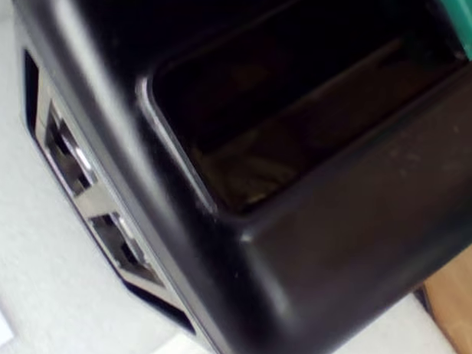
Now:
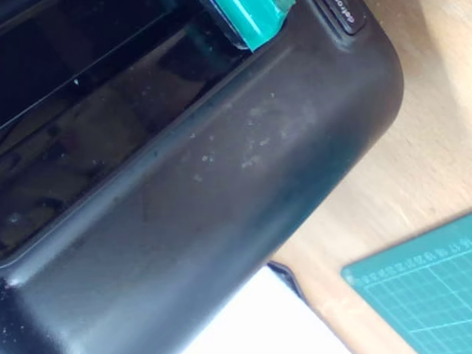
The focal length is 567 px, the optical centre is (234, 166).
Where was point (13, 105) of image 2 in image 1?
[260, 85]
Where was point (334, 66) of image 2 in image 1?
out of view
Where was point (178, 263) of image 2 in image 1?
[375, 248]
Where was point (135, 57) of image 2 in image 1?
[362, 55]
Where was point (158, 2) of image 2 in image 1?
[387, 6]
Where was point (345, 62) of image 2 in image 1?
out of view
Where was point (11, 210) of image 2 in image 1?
[250, 175]
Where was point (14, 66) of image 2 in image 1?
[265, 52]
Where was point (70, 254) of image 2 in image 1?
[290, 221]
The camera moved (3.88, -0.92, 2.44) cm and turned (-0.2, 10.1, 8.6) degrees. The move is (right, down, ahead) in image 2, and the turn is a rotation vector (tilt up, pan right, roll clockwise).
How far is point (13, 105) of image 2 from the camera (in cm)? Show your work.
Same point in image 1: (260, 85)
Lens distortion: small
Without the rotation = (260, 85) rotated by (0.2, -10.1, -8.6) degrees = (147, 87)
Disparity in x = 147 - 13 = 134 px
Pixels from centre = 147 - 234 = -87 px
Depth = (focal length × move right - pixels from centre × move ahead) / disparity = (567 × 3.88 - (-87) × 2.44) / 134 = (2199.96 - (-212.28)) / 134 = 2412.24 / 134 = 18.0 cm
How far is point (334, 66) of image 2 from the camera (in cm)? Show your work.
Same point in image 1: out of view, so can't triangulate
Depth ≈ 24.8 cm
